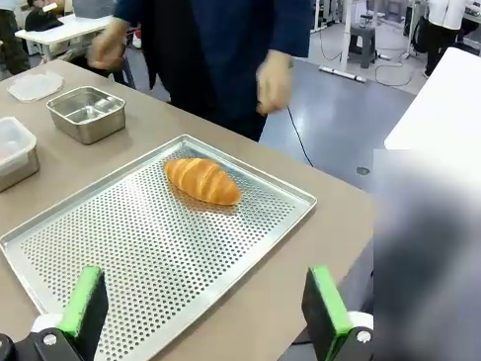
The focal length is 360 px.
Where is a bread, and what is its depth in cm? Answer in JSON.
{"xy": [200, 178], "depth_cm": 54.3}
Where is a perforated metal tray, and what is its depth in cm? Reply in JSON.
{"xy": [172, 252], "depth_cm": 47.9}
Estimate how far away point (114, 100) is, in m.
0.77
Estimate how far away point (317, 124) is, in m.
2.52
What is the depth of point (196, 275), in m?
0.45
